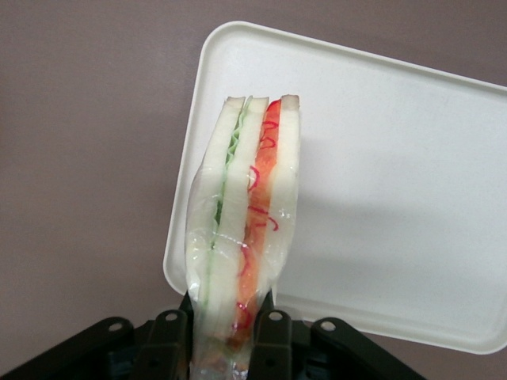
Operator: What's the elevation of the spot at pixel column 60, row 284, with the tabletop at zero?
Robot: 0.0 inches
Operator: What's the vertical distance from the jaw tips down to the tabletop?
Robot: 5.9 inches
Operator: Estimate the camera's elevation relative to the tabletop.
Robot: 11.8 inches
